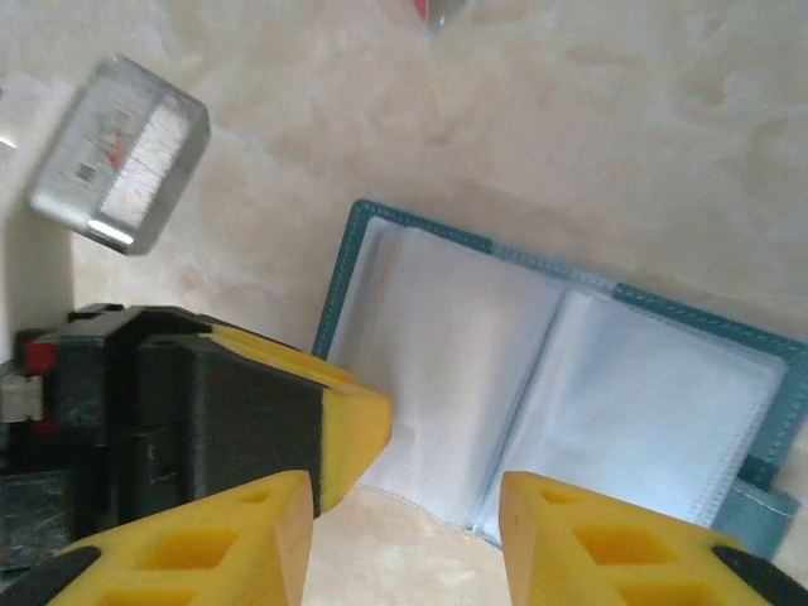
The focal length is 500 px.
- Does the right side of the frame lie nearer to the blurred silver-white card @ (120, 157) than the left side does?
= no
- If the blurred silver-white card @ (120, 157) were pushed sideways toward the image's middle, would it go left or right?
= right
